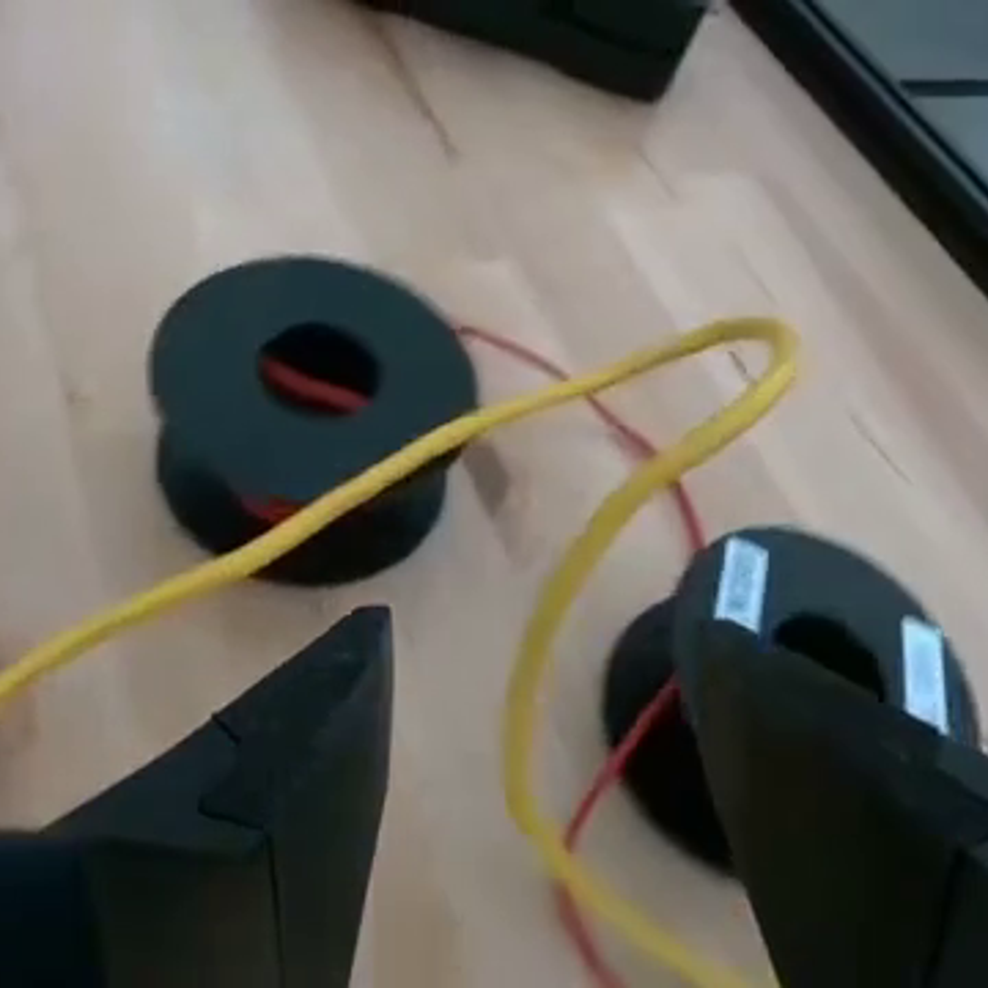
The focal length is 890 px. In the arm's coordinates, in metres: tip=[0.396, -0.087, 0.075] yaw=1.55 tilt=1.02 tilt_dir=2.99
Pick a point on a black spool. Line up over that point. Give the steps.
Black spool: pixel (306, 314)
Spot straight below the gripper: (438, 833)
Error right in the picture ≈ -0.038 m
Error up in the picture ≈ 0.094 m
Picture right, in the arm's axes = (cos(yaw), sin(yaw)) = (cos(1.55), sin(1.55)) = (0.021, 1.000)
Picture up, in the arm's axes = (-sin(yaw), cos(yaw)) = (-1.000, 0.021)
Move = error right × picture right + error up × picture up = -0.038 × (0.021, 1.000) + 0.094 × (-1.000, 0.021) = (-0.095, -0.036) m
Target = tip + move = (0.396, -0.087) + (-0.095, -0.036) = (0.301, -0.123) m
Distance to move = √((-0.095)² + (-0.036)²) = 0.102 m
Lined up before moving (within 0.02 m)? 0.102 ≥ 0.02, so no
